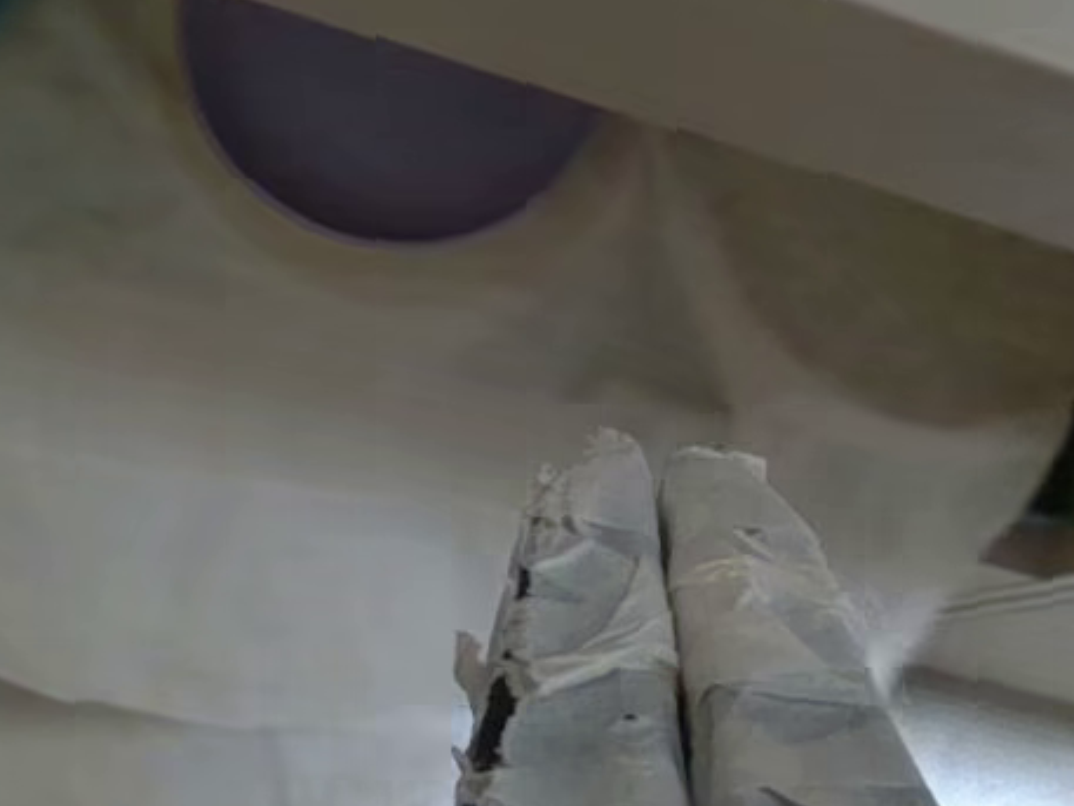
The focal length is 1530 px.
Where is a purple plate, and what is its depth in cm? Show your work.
Location: (395, 146)
Endpoints: (190, 86), (544, 191)
Size in the image = sqrt((544 - 190)^2 + (191 - 86)^2) = 369 px
Actual size: about 17.0 cm
Depth = focal length * actual size / size in the image = 1530 * 17.0 / 369 = 70.5 cm
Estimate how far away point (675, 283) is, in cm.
76.4
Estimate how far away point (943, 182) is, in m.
0.380
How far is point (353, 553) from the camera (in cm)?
77.1
